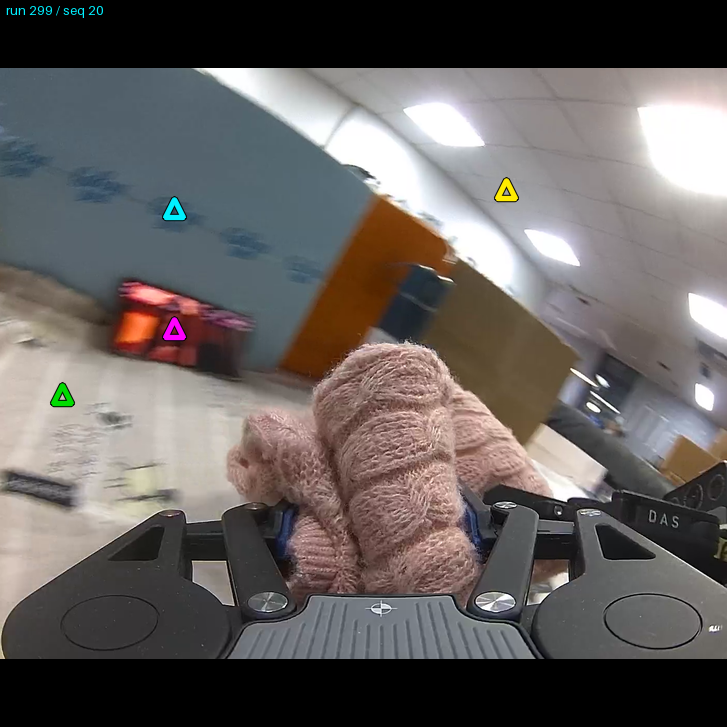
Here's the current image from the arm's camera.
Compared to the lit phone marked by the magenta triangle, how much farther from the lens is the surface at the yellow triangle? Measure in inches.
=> about 132.2 inches
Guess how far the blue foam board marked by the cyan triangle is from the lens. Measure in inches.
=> about 12.4 inches
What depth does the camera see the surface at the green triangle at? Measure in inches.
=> about 8.0 inches
